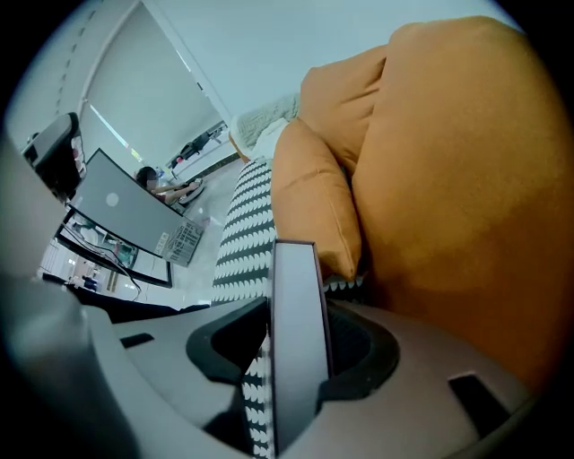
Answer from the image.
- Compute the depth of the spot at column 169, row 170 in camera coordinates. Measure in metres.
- 1.638 metres
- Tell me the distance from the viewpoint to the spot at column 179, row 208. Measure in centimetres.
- 154.0 centimetres
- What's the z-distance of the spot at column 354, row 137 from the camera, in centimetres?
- 22.1 centimetres
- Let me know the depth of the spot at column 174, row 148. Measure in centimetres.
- 143.8 centimetres
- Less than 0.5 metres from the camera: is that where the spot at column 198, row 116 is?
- No
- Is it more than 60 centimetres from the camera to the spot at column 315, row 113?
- No
